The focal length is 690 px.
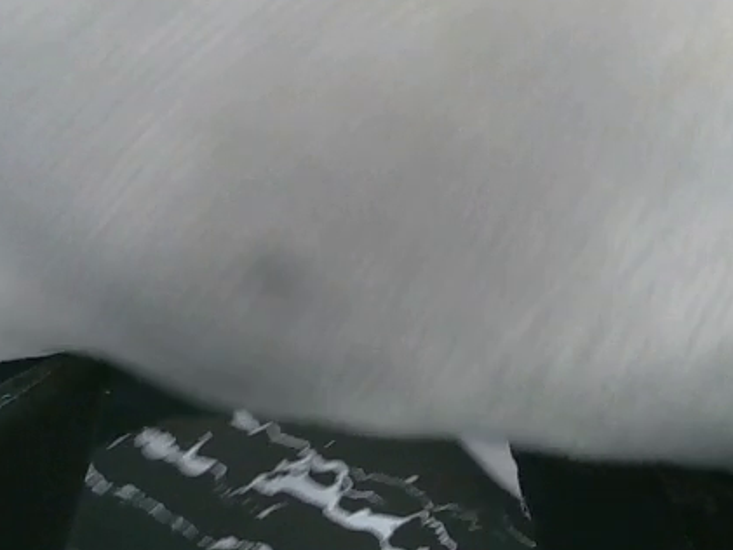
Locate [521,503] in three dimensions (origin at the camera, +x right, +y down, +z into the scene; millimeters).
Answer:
(62, 92, 279)

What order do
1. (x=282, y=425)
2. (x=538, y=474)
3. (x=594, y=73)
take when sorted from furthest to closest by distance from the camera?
(x=282, y=425) → (x=538, y=474) → (x=594, y=73)

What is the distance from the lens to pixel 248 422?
0.241 meters

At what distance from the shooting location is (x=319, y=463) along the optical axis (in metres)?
0.253

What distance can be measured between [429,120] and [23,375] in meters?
0.089

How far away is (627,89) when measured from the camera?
0.264 feet

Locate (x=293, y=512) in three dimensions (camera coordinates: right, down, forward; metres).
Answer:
(-0.028, 0.091, 0.258)

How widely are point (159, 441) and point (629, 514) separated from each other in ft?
0.589

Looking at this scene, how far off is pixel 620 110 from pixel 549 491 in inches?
2.94

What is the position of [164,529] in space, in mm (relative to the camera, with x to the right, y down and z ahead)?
(-76, 96, 249)

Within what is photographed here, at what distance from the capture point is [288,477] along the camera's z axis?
25.2 centimetres

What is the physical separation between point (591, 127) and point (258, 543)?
0.226 meters

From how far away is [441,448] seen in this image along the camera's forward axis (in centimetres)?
26.3

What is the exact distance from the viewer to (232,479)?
0.812 ft

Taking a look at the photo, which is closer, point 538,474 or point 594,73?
point 594,73

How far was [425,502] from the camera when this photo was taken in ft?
0.880

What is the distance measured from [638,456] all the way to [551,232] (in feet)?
0.103

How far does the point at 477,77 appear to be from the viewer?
0.084 metres

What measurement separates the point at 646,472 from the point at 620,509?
0.010 meters

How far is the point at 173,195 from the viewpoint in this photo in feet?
0.315

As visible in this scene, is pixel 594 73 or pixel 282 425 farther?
pixel 282 425

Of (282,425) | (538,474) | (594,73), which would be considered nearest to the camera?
(594,73)
